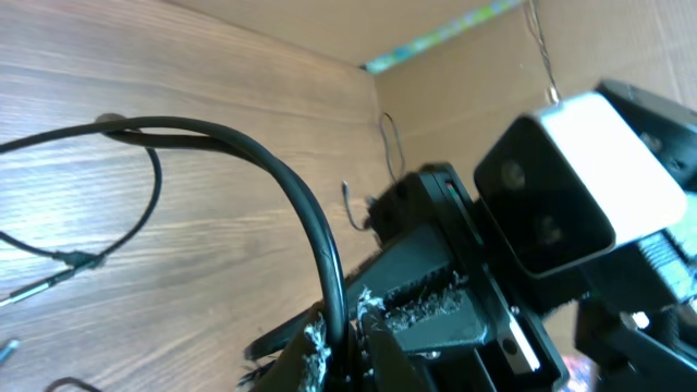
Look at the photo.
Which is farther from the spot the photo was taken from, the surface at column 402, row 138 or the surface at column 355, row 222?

surface at column 402, row 138

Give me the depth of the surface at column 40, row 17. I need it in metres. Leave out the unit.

0.451

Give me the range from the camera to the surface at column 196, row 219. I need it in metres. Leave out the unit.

0.555

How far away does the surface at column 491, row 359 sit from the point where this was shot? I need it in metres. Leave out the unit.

0.144

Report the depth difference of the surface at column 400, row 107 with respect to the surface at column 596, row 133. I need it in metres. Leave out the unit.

0.921

